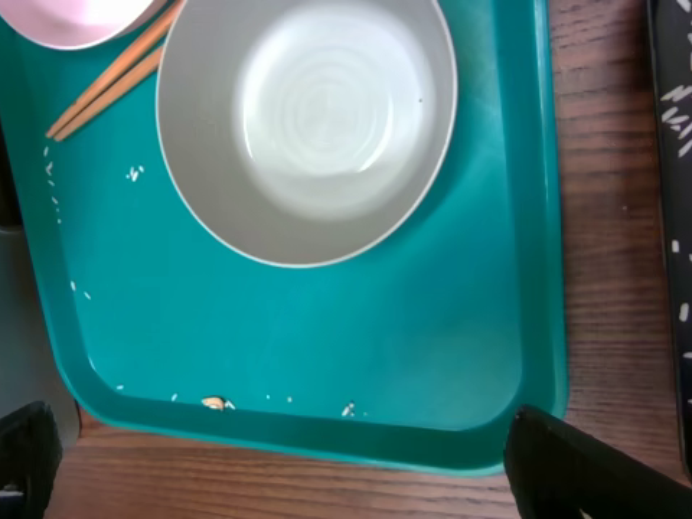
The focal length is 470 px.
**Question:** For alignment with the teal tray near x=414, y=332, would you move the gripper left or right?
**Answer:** right

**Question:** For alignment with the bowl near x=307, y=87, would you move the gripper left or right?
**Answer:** right

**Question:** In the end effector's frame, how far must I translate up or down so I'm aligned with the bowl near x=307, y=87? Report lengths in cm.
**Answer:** up: 5.4 cm

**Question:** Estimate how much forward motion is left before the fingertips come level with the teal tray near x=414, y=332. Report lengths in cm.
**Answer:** 11.1 cm

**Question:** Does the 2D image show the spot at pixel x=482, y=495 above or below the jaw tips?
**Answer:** below

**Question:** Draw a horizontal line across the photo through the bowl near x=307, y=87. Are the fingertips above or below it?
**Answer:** below

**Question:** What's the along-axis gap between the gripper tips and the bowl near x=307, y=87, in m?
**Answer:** 0.154 m

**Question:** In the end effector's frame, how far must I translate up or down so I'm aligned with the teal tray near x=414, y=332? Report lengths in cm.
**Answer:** down: 5.0 cm

